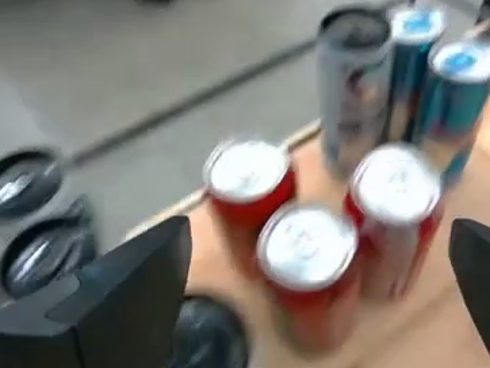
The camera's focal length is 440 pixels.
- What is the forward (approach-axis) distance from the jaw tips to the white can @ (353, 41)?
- 0.227 metres
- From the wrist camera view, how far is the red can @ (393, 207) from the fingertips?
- 0.159 metres
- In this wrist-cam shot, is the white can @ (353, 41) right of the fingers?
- yes
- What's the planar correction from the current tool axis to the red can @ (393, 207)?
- right 0.055 metres; down 0.059 metres
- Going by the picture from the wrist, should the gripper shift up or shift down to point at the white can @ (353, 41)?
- up
